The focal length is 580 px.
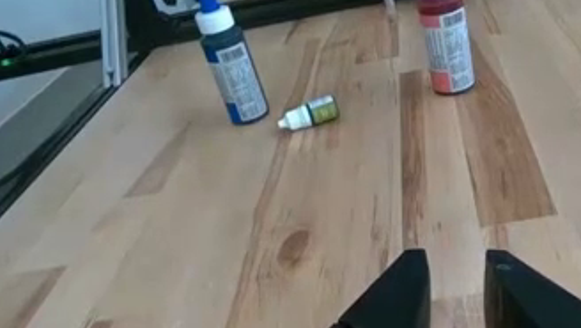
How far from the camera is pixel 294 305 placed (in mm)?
304

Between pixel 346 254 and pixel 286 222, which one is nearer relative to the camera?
pixel 346 254

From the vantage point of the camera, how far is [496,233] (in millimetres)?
300

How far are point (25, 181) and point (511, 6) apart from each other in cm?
49.5

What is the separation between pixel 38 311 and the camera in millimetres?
372

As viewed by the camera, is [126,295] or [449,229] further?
[126,295]

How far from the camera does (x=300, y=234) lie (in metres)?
0.355

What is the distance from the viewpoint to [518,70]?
45.1 cm

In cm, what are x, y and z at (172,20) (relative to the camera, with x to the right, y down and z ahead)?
(-15.0, -18.9, 80.1)

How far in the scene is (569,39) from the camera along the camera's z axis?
47.1cm

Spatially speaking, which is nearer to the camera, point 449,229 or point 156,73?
point 449,229

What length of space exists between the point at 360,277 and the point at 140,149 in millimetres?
288

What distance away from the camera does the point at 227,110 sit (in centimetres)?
51.3

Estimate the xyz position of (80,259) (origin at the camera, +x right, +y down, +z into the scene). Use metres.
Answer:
(-0.134, 0.063, 0.406)

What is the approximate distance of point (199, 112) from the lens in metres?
0.570

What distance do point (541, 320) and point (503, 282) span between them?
0.55 inches

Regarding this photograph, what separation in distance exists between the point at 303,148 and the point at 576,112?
0.203m

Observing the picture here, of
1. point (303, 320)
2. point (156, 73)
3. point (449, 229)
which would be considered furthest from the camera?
point (156, 73)

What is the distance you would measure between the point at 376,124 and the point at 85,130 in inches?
12.41

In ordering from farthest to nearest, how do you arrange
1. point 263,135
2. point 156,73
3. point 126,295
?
1. point 156,73
2. point 263,135
3. point 126,295

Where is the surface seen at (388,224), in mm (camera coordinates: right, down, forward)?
(59, 36, 336)

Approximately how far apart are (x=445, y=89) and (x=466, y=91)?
0.018 metres

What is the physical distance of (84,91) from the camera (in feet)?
2.391
